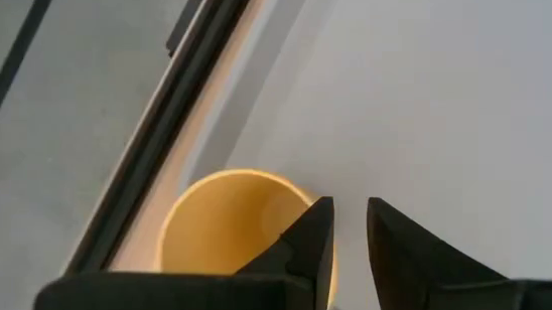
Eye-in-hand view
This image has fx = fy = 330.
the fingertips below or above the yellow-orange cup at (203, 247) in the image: above
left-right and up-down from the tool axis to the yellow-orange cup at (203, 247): 7 centimeters to the left, 5 centimeters down
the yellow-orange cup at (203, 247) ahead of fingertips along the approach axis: 4 centimeters
